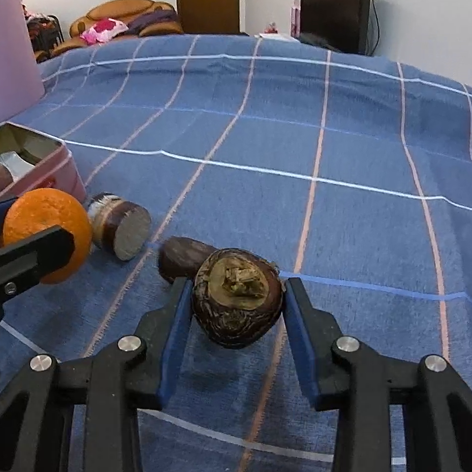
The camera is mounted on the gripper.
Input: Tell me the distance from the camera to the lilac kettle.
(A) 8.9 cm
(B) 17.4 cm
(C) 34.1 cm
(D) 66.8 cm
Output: (C)
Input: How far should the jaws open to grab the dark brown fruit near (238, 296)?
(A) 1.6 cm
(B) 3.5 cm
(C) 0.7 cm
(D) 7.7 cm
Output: (B)
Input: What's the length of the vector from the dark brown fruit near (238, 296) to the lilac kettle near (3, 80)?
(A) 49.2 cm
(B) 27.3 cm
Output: (A)
